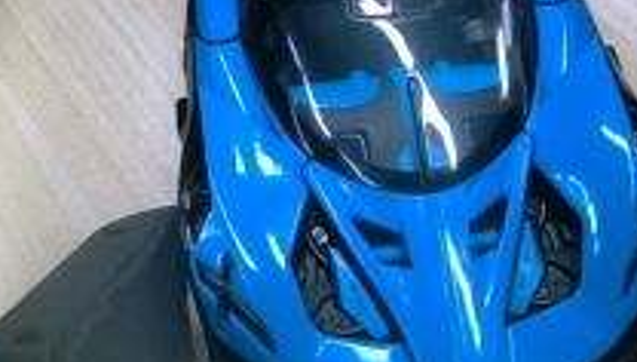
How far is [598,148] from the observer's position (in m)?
0.09

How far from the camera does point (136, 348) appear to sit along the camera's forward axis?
75mm

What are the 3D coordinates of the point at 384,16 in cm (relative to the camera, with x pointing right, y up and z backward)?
(1.0, 2.3, -9.6)

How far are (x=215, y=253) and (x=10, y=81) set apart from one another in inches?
2.95

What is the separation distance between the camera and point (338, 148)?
0.299 ft

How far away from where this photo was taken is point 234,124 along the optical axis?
0.10 meters

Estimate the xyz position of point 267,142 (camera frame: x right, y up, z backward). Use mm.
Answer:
(-7, 5, -93)

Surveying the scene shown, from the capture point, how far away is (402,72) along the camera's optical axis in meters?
0.10

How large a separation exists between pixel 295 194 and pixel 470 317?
0.090 feet

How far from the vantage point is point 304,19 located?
97 millimetres

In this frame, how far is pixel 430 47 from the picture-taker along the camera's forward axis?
0.10 metres

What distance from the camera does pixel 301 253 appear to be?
0.09 meters

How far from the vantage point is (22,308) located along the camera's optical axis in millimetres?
67

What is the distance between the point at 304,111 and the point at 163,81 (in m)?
0.05

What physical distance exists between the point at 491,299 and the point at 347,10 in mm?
45

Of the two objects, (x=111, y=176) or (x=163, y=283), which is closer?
(x=163, y=283)

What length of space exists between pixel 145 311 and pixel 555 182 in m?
0.05

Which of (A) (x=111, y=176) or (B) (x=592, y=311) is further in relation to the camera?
(A) (x=111, y=176)

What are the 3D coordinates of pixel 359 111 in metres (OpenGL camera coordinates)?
(0.006, 0.010, -0.093)
